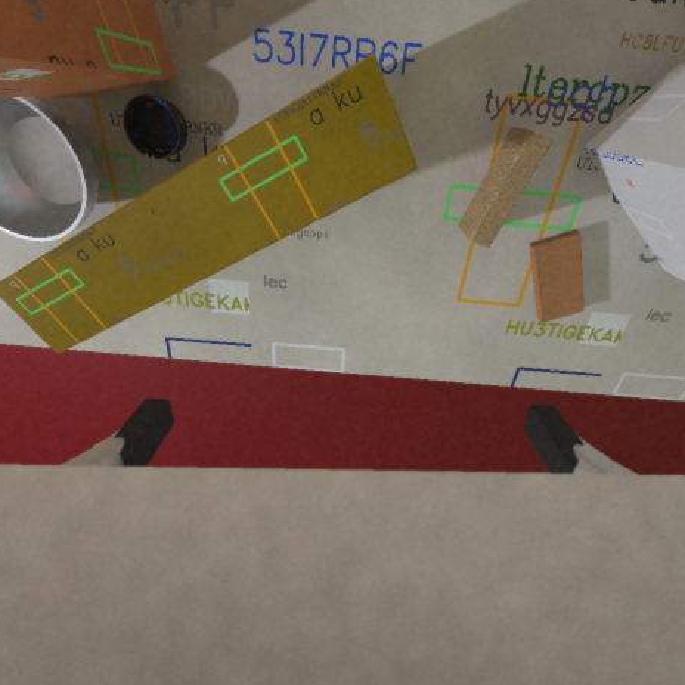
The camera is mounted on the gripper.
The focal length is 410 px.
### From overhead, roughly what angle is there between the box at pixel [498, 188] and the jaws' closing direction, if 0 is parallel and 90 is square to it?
69°

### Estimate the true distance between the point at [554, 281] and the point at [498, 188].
0.094 meters

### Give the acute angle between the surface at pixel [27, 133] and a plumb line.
90°

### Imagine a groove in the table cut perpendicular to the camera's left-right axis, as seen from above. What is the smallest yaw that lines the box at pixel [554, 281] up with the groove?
23°

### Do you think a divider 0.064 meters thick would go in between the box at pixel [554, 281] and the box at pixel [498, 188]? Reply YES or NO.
NO

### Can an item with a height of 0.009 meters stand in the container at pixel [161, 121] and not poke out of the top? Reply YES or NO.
YES

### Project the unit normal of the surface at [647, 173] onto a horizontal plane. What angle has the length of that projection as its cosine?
0°

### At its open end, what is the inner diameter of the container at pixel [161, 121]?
0.031 meters

